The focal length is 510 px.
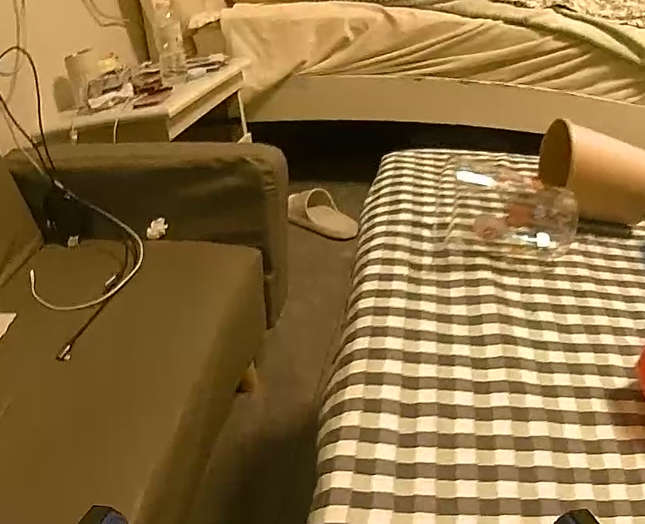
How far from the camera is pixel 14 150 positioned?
90.5cm

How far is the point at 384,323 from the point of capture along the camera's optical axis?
1.032 ft

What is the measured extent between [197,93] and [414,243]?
0.864m

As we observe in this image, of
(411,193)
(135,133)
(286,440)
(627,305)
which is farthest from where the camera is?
(135,133)

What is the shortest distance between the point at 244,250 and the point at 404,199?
1.343 feet

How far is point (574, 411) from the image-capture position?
24.7cm

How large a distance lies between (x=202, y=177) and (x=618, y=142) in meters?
0.609

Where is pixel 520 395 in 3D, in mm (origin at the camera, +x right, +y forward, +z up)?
(110, 260, -71)

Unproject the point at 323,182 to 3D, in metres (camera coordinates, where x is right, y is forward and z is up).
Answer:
(0.002, 1.643, 0.259)

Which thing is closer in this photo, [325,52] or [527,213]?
[527,213]

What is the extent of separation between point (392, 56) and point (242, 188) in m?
0.805

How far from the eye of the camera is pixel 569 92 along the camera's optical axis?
4.160 ft

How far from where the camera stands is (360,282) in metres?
0.356

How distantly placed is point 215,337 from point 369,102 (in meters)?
0.985

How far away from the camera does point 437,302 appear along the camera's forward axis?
0.332 meters

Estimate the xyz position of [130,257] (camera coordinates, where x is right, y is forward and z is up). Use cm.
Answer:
(-31.6, 80.8, 1.7)

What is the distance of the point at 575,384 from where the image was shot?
0.263 m

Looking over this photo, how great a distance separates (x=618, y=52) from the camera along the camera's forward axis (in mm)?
1168

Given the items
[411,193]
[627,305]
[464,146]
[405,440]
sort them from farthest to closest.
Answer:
1. [464,146]
2. [411,193]
3. [627,305]
4. [405,440]

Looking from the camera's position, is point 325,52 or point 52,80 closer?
point 52,80

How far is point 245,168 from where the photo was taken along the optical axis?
780 mm

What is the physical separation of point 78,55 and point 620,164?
45.58 inches

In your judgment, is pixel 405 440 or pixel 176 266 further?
pixel 176 266
